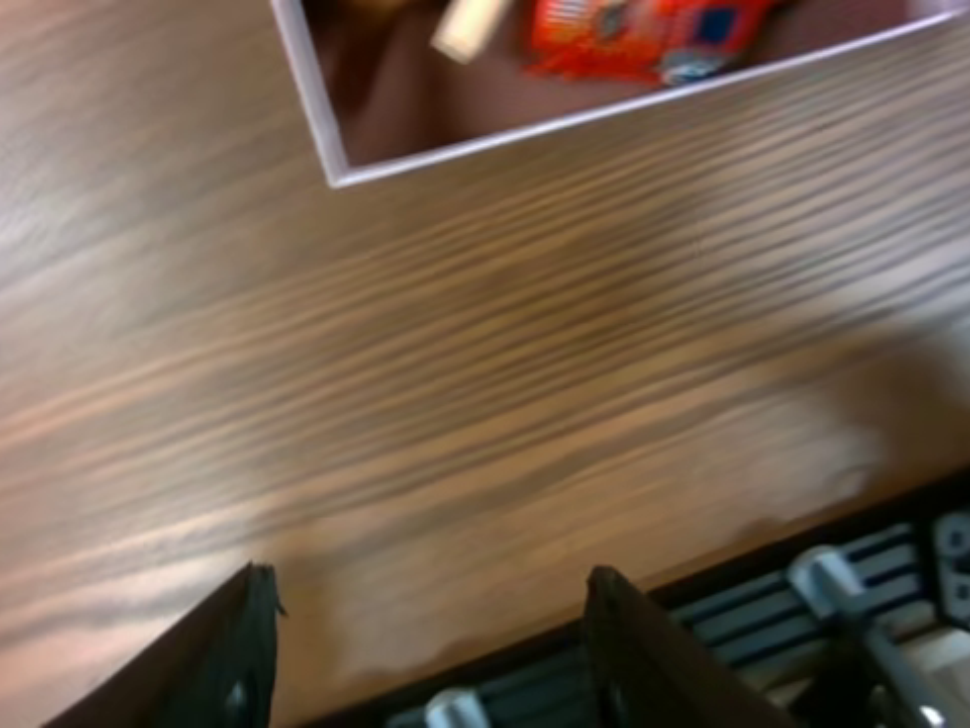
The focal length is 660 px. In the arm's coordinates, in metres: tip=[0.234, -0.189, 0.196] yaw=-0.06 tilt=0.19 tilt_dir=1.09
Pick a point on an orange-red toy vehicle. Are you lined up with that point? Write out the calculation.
Orange-red toy vehicle: pixel (665, 41)
Spot straight below the gripper: (398, 313)
Offset right in the picture: about 0.094 m
Offset up in the picture: about 0.106 m
Picture right, in the arm's axes = (cos(yaw), sin(yaw)) = (cos(-0.06), sin(-0.06)) = (0.998, -0.060)
Picture up, in the arm's axes = (-sin(yaw), cos(yaw)) = (0.060, 0.998)
Move = offset right * picture right + offset up * picture up = 0.094 * (0.998, -0.060) + 0.106 * (0.060, 0.998) = (0.100, 0.100) m
New position = tip + move = (0.234, -0.189) + (0.100, 0.100) = (0.334, -0.089) m
Distance to move = sqrt(0.100^2 + 0.100^2) = 0.141 m
Lined up (within 0.02 m)? 0.141 >= 0.02, so no
